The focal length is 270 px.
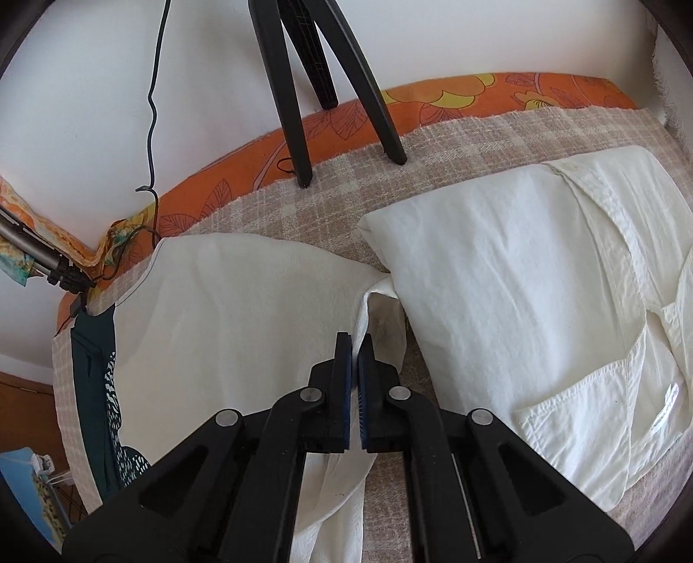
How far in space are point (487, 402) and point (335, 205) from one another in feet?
0.473

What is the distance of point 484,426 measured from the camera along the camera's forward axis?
5.8 centimetres

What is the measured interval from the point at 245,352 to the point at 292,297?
0.048 meters

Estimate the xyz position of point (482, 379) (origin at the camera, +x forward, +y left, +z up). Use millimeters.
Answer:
(87, -51, -40)

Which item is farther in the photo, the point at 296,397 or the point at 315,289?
the point at 315,289

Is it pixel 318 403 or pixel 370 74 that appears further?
pixel 370 74

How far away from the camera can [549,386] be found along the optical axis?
0.078 meters

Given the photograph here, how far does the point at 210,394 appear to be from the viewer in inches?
5.97

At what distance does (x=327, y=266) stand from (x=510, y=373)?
11.2 cm

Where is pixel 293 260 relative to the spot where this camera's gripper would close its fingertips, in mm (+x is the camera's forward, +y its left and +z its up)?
(34, 35, 45)

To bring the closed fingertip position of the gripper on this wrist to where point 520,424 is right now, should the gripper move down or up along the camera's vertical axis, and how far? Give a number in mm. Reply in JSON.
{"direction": "down", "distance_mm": 20}

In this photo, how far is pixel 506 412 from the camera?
7.5 cm

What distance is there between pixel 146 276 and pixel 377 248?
223mm

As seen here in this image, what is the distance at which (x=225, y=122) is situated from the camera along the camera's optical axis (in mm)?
202

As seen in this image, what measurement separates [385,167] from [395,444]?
0.550 ft

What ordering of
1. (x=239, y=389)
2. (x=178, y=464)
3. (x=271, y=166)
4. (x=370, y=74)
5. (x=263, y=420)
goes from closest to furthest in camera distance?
(x=178, y=464)
(x=263, y=420)
(x=370, y=74)
(x=239, y=389)
(x=271, y=166)

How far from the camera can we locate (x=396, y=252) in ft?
0.390

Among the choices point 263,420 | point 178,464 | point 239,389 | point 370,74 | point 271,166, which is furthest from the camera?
point 271,166

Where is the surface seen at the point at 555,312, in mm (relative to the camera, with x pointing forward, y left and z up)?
(89, -90, -17)

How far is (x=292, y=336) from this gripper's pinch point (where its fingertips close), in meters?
0.039

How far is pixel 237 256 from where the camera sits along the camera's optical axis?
0.592 feet

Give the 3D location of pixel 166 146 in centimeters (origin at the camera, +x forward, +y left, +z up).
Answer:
(19.5, 17.8, 12.5)

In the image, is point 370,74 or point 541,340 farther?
point 370,74

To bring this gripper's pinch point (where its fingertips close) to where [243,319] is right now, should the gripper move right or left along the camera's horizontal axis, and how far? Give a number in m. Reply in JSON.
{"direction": "left", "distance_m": 0.069}

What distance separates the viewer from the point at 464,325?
0.097 m

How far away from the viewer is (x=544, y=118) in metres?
0.164

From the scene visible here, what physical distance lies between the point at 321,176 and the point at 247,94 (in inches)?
4.36
